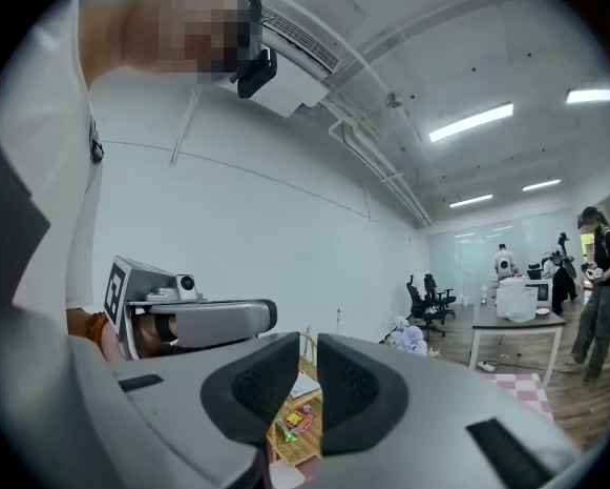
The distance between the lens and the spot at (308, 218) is 1.6 meters.
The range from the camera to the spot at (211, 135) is 1.1 meters.
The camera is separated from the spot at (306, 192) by 1.6 meters.
